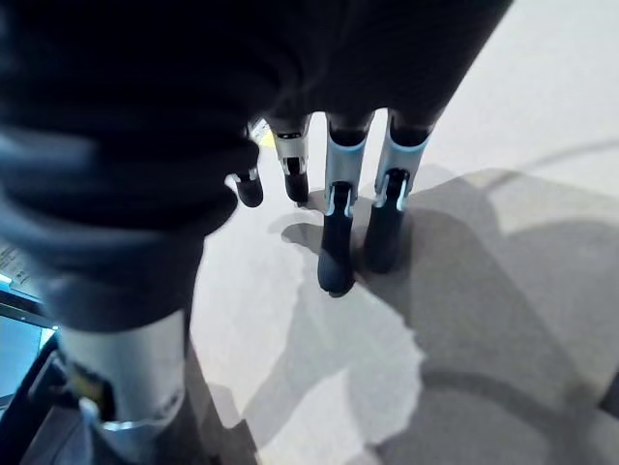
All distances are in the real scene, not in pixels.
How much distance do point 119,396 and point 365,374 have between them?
0.079m

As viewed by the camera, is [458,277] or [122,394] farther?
[458,277]

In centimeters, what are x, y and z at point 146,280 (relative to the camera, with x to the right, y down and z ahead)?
(-2.9, 0.6, 6.0)

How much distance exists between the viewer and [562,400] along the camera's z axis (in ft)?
0.269

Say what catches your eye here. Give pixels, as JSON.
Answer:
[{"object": "cardboard", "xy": [543, 115]}]

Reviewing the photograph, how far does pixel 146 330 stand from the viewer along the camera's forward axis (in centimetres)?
6.7

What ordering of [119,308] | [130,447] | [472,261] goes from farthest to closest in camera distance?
[472,261], [130,447], [119,308]

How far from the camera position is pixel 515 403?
0.285 ft

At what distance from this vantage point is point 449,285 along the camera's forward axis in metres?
0.110

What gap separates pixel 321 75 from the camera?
68 mm

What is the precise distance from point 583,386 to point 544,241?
0.044 m

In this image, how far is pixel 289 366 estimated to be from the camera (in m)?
0.130

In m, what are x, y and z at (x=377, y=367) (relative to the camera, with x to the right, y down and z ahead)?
(0.030, 0.044, 0.111)

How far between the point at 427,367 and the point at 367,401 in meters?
0.024

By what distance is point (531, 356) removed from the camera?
0.090 m

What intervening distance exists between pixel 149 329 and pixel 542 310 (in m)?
0.111

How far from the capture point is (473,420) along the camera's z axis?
0.090m

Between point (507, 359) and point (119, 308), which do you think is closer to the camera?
point (119, 308)
